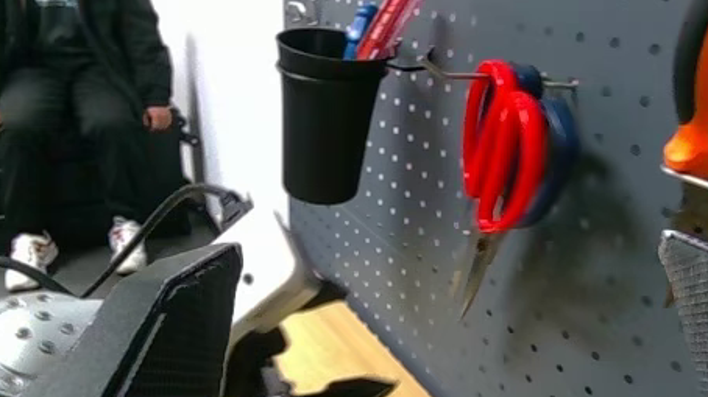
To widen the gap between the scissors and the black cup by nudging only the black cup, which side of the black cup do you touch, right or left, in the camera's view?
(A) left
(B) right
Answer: B
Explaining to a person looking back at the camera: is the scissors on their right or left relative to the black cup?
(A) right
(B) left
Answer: B
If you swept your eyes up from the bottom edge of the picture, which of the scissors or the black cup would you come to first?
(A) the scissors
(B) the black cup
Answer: A
